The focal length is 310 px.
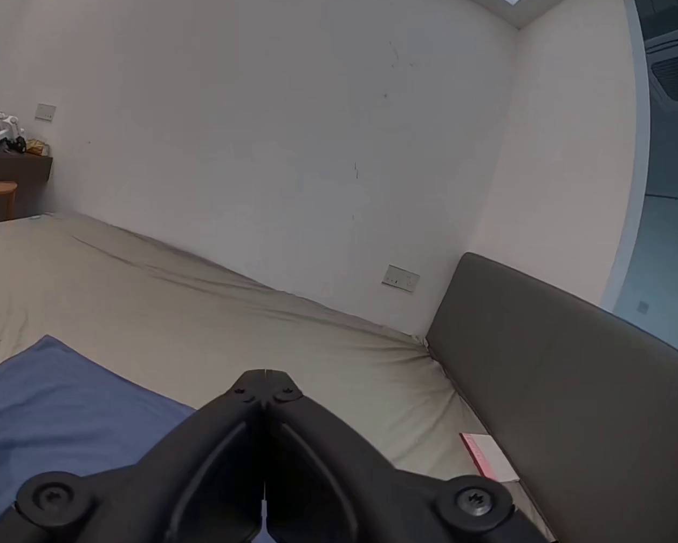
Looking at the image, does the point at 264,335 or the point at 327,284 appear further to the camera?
the point at 327,284

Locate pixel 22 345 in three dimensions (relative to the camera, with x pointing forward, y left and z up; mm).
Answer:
(385, 638, -181)

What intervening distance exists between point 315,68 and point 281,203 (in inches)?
26.09

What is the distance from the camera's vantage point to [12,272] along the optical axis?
1.740ft

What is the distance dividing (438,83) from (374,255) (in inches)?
35.70

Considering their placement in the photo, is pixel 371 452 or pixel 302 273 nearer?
pixel 371 452

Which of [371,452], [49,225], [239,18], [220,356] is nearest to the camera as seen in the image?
[371,452]

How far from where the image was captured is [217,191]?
1282mm

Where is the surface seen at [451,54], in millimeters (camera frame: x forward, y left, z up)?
(1254, -638, 1063)

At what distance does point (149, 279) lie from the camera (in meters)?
0.95

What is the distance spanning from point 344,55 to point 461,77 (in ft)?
2.00

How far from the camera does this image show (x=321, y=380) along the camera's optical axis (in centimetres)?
86.3

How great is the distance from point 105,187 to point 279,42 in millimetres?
1136

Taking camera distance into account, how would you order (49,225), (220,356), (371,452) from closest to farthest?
(371,452), (220,356), (49,225)

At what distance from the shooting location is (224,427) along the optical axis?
0.07 metres

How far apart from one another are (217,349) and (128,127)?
1205 millimetres

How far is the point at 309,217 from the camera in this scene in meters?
1.37

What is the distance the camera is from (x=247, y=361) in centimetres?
79.4

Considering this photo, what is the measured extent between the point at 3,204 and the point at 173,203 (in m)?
0.92

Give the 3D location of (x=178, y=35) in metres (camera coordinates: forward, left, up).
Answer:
(1.045, 0.730, 1.167)

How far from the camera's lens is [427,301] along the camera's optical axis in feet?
5.08

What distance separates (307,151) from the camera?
129.4 centimetres
